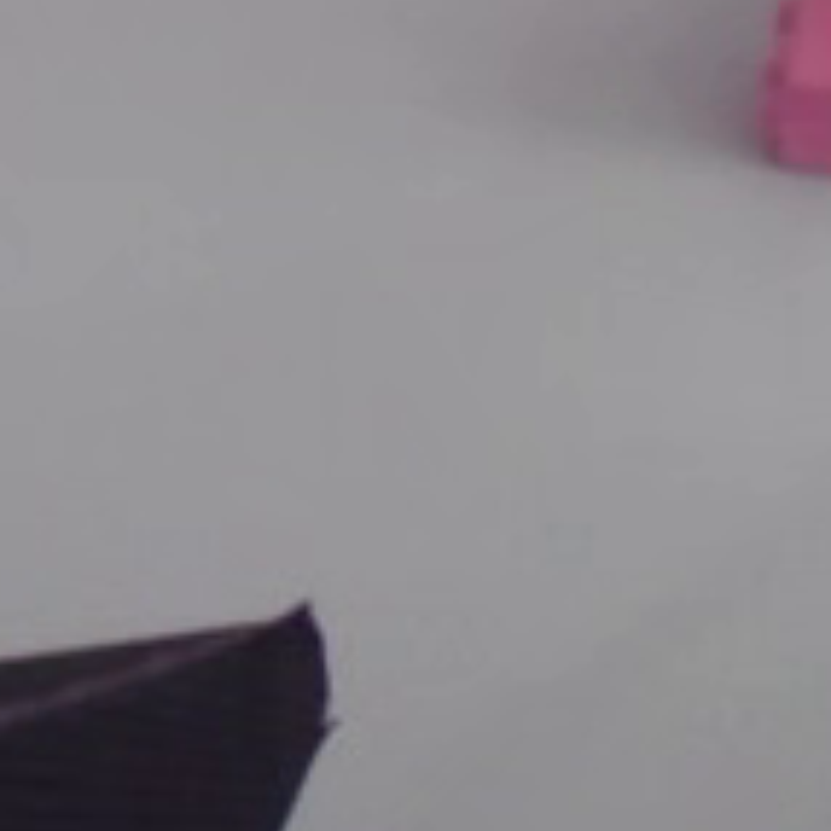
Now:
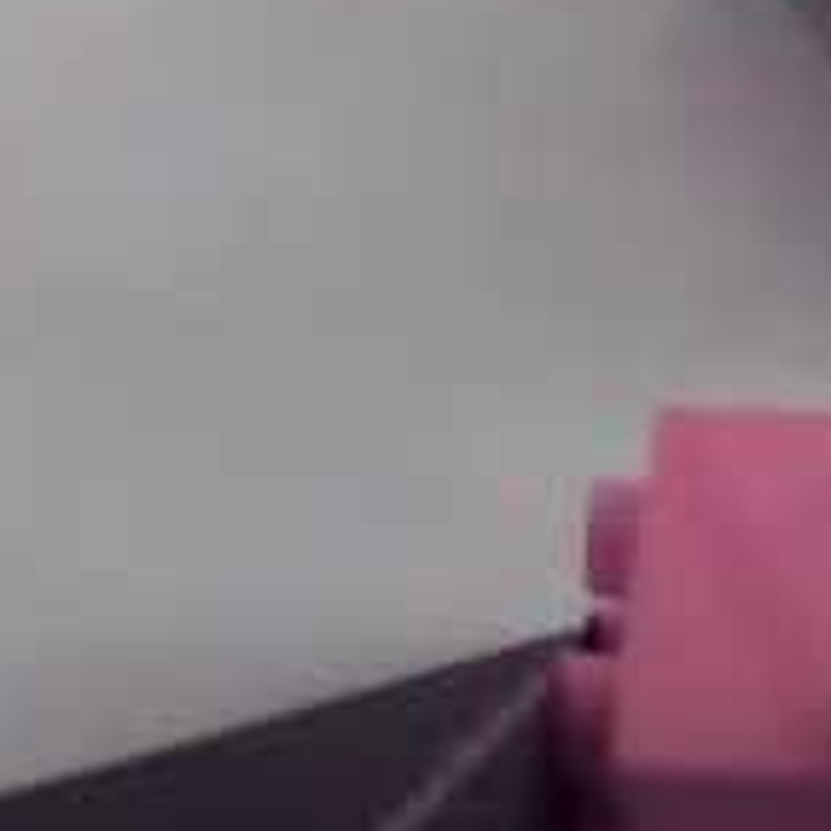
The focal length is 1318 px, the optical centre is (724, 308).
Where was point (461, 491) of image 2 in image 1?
[662, 140]
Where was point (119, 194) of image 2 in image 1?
out of view
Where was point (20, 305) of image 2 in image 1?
[429, 16]
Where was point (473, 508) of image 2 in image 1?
[666, 149]
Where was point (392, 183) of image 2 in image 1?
out of view
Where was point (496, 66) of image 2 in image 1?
out of view
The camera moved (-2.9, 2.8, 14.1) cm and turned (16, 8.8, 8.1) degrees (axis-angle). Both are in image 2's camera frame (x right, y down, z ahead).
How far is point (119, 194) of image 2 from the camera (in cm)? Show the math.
Same point in image 1: out of view, so can't triangulate
Depth ≈ 16.7 cm
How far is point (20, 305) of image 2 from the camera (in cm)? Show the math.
Same point in image 1: (429, 16)
Lens distortion: too large to triangulate
Depth ≈ 15.2 cm
